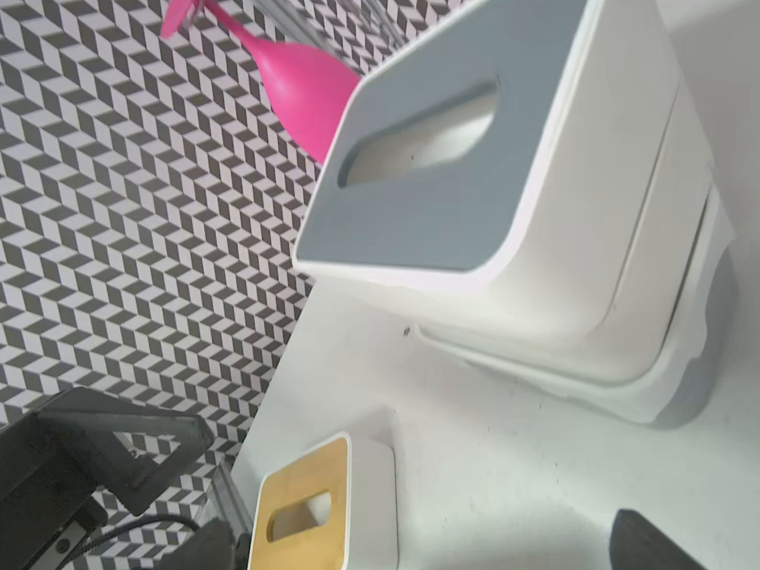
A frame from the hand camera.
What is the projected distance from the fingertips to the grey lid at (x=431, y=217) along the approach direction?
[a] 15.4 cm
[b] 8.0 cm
[b] 8.0 cm
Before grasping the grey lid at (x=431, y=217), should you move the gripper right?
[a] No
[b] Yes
[b] Yes
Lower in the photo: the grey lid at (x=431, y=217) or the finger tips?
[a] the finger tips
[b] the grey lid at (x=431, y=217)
[a] the finger tips
